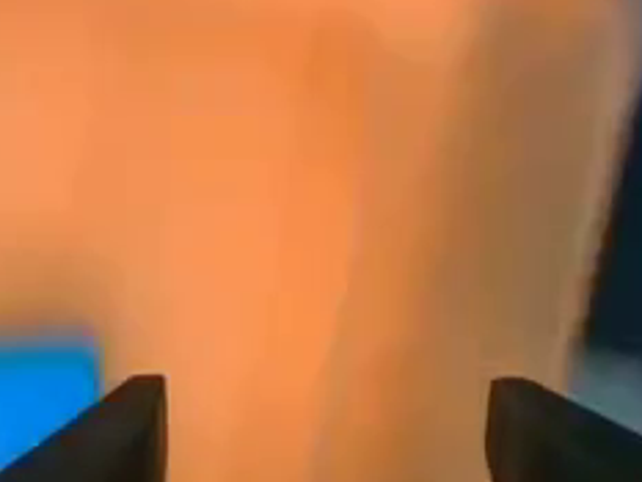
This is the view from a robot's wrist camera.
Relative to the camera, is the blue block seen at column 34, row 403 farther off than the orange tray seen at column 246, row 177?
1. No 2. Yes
1. No
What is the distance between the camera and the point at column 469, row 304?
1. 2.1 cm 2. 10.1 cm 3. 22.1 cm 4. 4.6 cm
3. 22.1 cm
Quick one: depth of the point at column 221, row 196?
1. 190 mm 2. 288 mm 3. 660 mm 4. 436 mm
1. 190 mm
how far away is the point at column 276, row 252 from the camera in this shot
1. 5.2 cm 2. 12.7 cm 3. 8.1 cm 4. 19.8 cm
4. 19.8 cm
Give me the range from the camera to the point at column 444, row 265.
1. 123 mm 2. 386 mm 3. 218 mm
3. 218 mm
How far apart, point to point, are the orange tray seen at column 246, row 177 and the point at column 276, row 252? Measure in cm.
1.8 cm.
